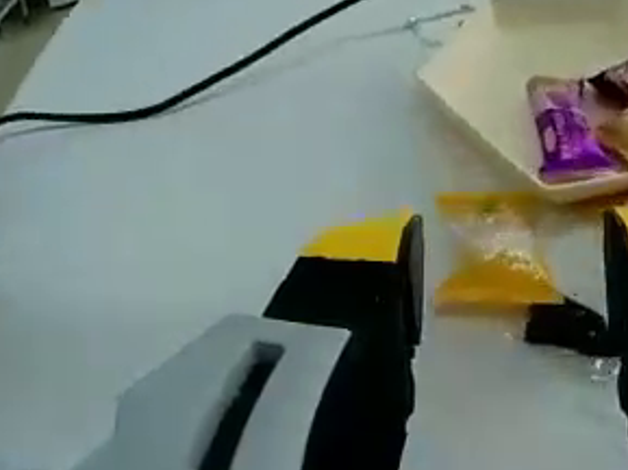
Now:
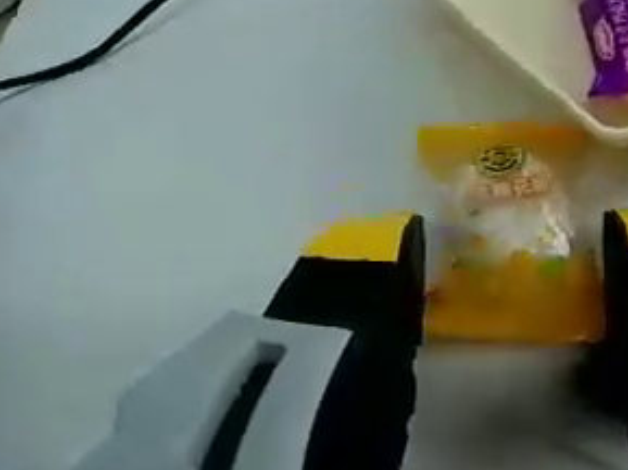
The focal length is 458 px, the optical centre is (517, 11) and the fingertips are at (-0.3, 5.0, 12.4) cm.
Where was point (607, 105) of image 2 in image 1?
[551, 178]
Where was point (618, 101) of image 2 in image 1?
[557, 176]
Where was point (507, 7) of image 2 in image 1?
[488, 115]
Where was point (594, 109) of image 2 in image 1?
[544, 180]
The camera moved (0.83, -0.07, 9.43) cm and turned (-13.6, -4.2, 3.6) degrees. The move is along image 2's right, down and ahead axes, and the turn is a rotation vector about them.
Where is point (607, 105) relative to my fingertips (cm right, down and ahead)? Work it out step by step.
Match in image 1: (551, 178)
Lens distortion: too large to triangulate
Estimated depth ≈ 14.1 cm
Right of the camera = (x - centre x) × depth / focal length = (607 - 517) × 14.1 / 458 = 2.8 cm
Down from the camera = (y - centre y) × depth / focal length = (105 - 11) × 14.1 / 458 = 2.9 cm
From the fingertips = (right, down, depth) - fingertips = (2.8, 2.9, 14.1) - (-0.3, 5.0, 12.4) = (3.1, -2.1, 1.7) cm
If I closed now, would that point be between the fingertips? no
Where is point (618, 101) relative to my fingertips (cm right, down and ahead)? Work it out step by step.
Match in image 1: (557, 176)
Lens distortion: too large to triangulate
Estimated depth ≈ 14.0 cm
Right of the camera = (x - centre x) × depth / focal length = (618 - 517) × 14.0 / 458 = 3.1 cm
Down from the camera = (y - centre y) × depth / focal length = (101 - 11) × 14.0 / 458 = 2.8 cm
From the fingertips = (right, down, depth) - fingertips = (3.1, 2.8, 14.0) - (-0.3, 5.0, 12.4) = (3.4, -2.2, 1.6) cm
If I closed now, would that point be between the fingertips? no
